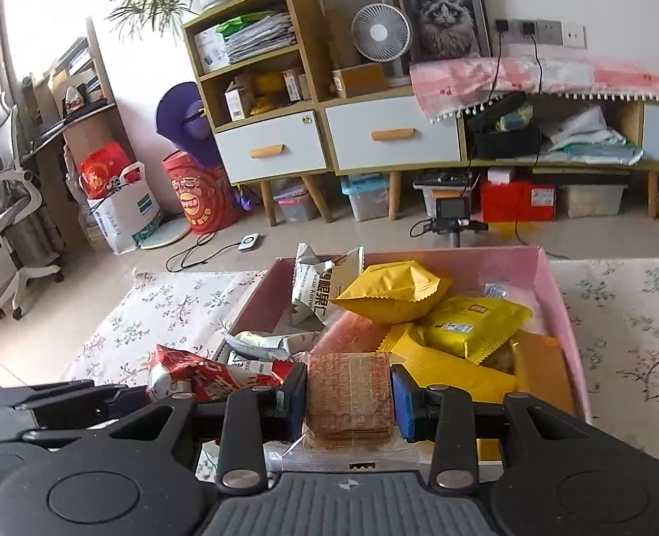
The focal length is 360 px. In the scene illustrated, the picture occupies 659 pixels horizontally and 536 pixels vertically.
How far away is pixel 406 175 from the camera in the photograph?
1115 mm

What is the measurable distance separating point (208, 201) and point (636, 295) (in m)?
1.40

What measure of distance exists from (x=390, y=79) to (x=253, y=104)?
46.4 cm

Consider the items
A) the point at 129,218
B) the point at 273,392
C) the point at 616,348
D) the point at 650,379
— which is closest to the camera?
the point at 273,392

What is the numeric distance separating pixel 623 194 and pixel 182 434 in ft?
4.46

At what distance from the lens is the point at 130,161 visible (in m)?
1.48

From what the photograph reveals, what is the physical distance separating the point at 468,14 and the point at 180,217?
1522 mm

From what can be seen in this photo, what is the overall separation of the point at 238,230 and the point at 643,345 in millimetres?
1343

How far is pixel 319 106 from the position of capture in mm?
982

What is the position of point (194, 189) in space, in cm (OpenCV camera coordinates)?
(-53.7, -31.3, 135.5)

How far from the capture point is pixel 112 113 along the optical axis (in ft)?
5.10

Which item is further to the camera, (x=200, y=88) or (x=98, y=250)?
(x=98, y=250)

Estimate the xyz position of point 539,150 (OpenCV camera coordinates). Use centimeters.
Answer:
(56.7, -32.9, 84.3)

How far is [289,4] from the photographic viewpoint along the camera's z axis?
0.82m

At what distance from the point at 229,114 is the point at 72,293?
1.12 metres

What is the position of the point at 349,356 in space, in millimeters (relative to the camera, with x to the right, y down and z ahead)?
(7, 33, 134)

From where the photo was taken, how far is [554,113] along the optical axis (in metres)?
0.83

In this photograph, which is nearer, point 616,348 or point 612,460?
point 612,460

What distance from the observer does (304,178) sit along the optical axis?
1173 millimetres

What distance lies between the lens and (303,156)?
1.09 metres

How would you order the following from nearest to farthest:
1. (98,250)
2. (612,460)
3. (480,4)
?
1. (612,460)
2. (480,4)
3. (98,250)

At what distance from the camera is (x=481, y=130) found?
87.0cm
